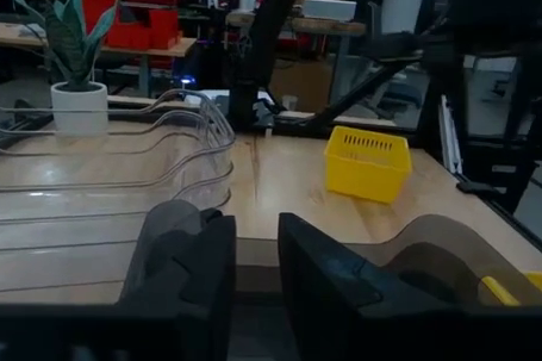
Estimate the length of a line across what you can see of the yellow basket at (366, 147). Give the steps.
Physical size ≈ 11.0 cm
Edges: (326, 156), (409, 173)
Size in pixels = √((409 − 326)² + (173 − 156)²) = 85 px
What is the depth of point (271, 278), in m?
0.266
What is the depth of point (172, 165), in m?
0.599
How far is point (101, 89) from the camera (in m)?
0.729
